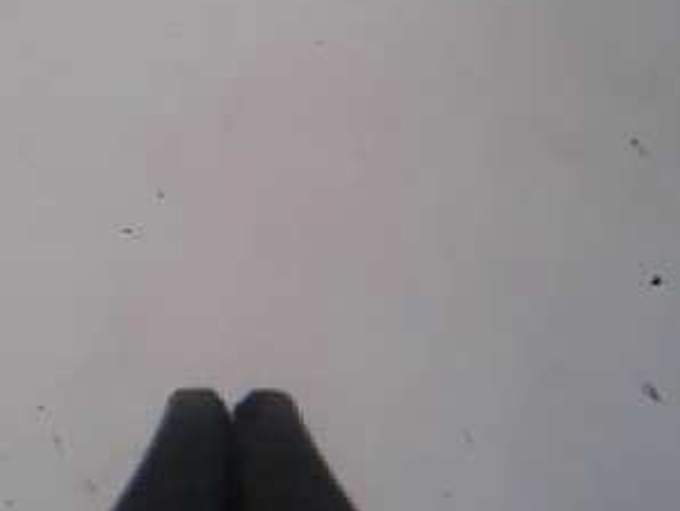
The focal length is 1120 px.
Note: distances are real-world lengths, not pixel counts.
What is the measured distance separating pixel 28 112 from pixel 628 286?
217 mm

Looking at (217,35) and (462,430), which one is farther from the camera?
(217,35)

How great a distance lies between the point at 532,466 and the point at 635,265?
2.66 inches

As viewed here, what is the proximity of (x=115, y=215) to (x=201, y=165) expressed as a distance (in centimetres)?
3.3

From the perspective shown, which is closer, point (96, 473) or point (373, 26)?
point (96, 473)

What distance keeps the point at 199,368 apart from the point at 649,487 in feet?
0.38

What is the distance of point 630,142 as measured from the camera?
0.34 meters

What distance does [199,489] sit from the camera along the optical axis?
0.09m

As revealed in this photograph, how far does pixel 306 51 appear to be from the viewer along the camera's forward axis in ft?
1.29

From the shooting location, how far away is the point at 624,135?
33.9cm

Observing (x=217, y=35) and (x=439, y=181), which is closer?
(x=439, y=181)

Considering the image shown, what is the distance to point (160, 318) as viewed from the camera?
32.0cm

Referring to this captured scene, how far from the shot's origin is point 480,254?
0.32 metres

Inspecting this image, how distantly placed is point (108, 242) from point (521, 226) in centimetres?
12.5

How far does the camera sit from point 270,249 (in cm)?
33.3

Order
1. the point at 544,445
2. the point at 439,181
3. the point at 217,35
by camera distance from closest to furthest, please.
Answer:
the point at 544,445 < the point at 439,181 < the point at 217,35

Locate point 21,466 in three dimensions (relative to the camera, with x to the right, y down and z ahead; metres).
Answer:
(-0.083, 0.055, 0.291)

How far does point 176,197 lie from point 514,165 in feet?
0.34

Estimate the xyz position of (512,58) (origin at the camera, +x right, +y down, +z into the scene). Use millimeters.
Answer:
(56, -65, 371)

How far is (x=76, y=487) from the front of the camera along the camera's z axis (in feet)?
0.93

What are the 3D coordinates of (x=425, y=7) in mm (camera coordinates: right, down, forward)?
(30, -87, 397)

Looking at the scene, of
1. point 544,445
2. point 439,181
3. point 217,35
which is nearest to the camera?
point 544,445

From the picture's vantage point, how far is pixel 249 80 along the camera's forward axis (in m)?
0.39
